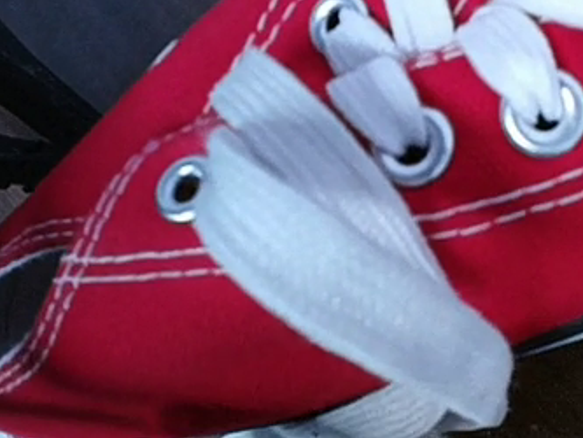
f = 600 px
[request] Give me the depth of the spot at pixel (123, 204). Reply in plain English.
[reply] I'd say 3.1 in.
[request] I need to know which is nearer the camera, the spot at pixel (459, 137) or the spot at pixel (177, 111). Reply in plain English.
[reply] The spot at pixel (459, 137) is nearer the lens.
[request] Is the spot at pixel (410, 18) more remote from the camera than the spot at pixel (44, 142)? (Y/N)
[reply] N.
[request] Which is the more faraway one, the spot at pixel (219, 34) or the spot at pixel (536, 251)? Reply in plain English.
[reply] the spot at pixel (219, 34)
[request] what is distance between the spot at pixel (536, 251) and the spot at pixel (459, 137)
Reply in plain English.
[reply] About 0.6 in, straight-line.
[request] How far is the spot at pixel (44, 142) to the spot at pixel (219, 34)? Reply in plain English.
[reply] About 3.0 in, straight-line.
